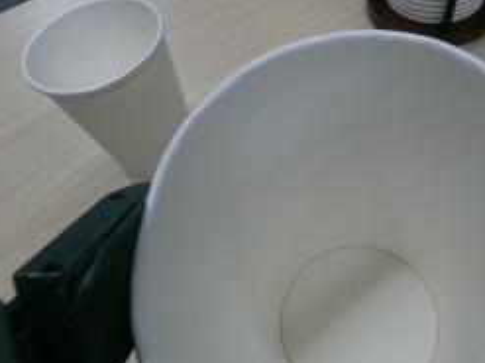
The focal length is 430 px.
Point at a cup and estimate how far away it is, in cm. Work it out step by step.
Position in the image: (97, 55)
Opposite edges: (77, 122), (164, 26)
Apparent size = √((164 - 77)² + (122 - 26)²) = 130 px
Physical size ≈ 6.9 cm
Distance = focal length · physical size / apparent size = 430 · 6.9 / 130 = 22.8 cm
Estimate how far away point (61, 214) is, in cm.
27.2
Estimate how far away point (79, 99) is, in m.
0.209
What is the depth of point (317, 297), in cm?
16.0
